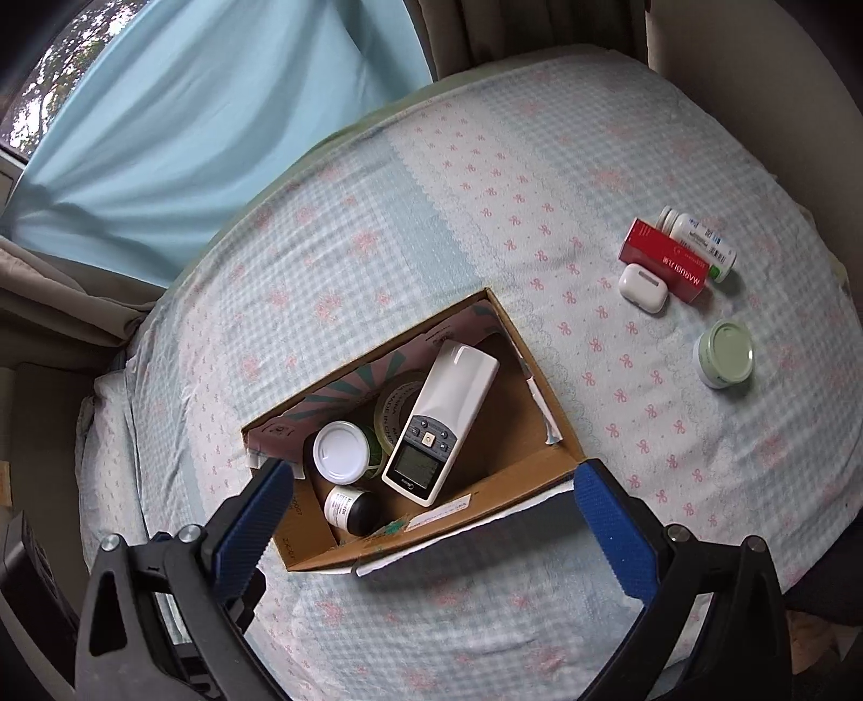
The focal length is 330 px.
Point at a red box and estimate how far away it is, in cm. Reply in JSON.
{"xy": [667, 260], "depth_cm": 28.0}
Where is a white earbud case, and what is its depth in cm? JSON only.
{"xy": [642, 286], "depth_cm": 31.0}
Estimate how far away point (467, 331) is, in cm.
32.9
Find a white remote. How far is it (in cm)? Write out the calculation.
Location: (443, 418)
Opposite edges: (404, 496), (474, 348)
Apparent size = sqrt((474 - 404)^2 + (496 - 348)^2) = 164 px
Real size: about 16.0 cm
Distance = focal length * real size / apparent size = 330 * 16.0 / 164 = 32.2 cm
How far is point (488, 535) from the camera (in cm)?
32.6
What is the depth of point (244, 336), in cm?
52.7
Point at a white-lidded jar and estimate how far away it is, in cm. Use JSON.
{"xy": [341, 452], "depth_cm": 35.0}
